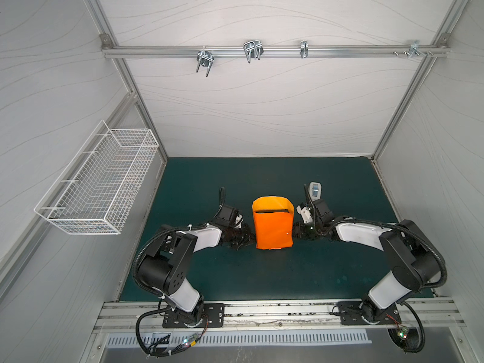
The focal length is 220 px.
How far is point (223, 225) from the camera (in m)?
0.77
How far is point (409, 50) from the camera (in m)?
0.80
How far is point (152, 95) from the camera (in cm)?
98.1
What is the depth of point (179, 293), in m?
0.55
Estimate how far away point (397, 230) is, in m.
0.53
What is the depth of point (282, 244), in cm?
88.8
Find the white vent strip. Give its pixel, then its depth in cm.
(321, 337), 71.6 cm
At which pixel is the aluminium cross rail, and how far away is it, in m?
(427, 50), 0.829 m
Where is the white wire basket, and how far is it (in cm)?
(98, 190), 70.3 cm
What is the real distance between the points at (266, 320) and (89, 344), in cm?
56.9
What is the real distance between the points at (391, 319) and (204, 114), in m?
1.10
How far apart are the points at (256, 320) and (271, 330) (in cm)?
5.7
